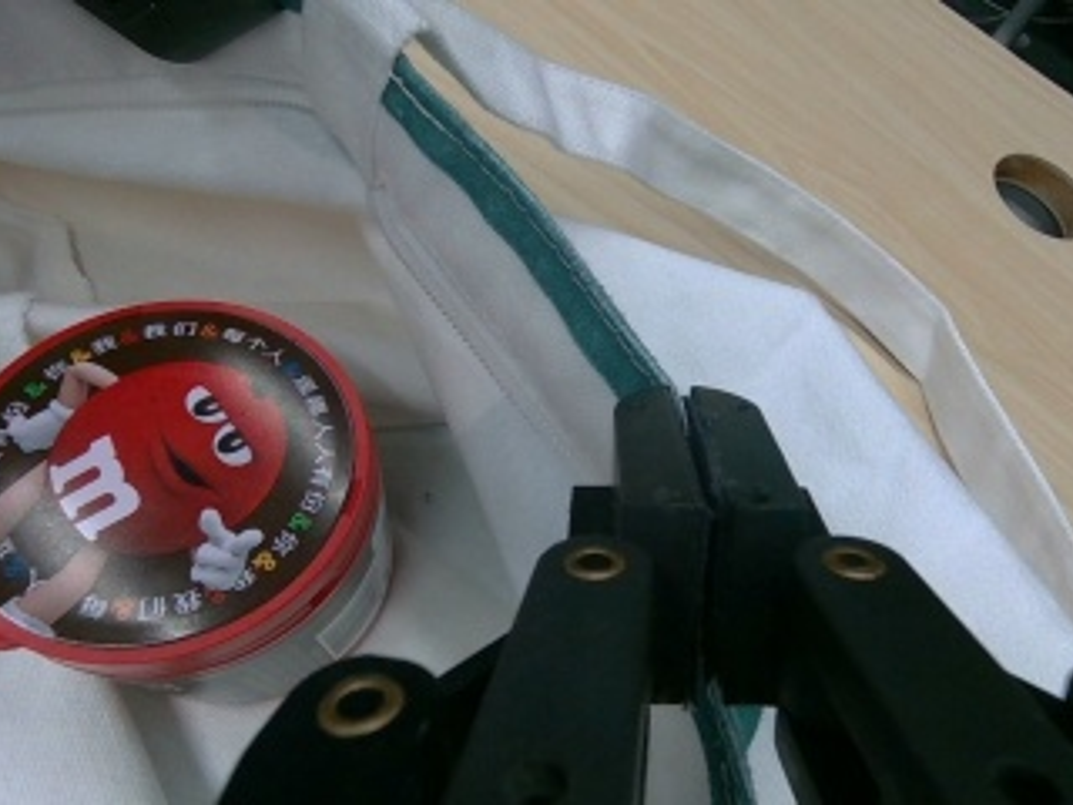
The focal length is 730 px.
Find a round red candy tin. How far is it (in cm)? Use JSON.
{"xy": [159, 541], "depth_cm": 11.3}
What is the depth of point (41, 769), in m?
0.141
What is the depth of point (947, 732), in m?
0.050
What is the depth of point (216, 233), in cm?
21.9
